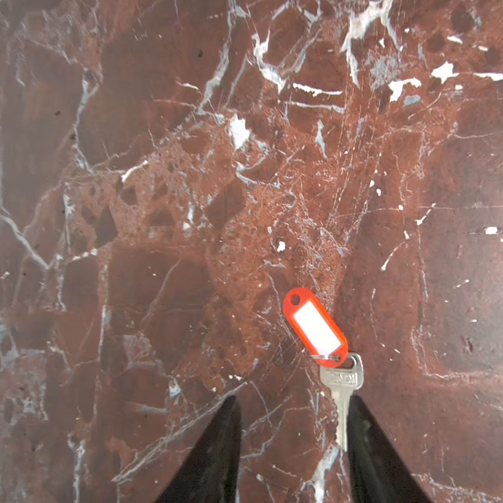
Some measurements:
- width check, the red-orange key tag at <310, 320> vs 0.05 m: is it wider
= Nope.
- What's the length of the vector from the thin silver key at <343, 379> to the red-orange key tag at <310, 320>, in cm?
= 3.7
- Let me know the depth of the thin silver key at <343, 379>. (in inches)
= 6.4
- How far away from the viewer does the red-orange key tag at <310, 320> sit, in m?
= 0.169
